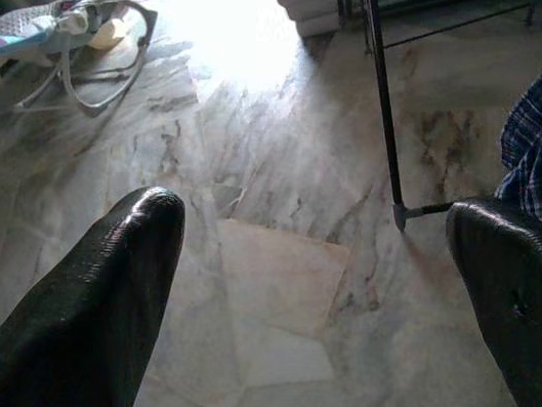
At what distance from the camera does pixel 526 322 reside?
69 millimetres

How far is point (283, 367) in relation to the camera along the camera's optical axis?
740 millimetres

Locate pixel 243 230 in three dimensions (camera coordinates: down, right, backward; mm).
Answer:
(59, -60, -934)

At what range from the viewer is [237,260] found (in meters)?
0.891

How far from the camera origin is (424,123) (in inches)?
38.45

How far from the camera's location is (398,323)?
72.7cm

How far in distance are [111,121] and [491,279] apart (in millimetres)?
1399

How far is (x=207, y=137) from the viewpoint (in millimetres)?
1158

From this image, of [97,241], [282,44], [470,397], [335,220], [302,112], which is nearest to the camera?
[97,241]

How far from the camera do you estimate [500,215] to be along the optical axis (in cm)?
7.7

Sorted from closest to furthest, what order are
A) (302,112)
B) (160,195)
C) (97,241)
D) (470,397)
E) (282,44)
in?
(97,241), (160,195), (470,397), (302,112), (282,44)

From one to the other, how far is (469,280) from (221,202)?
924 millimetres

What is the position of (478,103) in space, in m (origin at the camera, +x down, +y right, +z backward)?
(-0.243, 0.504, -0.968)

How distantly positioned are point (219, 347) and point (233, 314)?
6.5cm

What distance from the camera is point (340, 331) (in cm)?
74.7

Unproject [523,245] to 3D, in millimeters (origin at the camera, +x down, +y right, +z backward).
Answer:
(7, 43, -69)

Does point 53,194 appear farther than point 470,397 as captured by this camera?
Yes

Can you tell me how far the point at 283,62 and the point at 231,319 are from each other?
822 millimetres

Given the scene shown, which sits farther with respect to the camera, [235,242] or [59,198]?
[59,198]

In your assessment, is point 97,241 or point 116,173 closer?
point 97,241

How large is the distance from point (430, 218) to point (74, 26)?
1.157 meters

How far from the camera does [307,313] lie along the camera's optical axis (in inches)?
30.85

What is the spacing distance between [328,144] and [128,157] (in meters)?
0.577
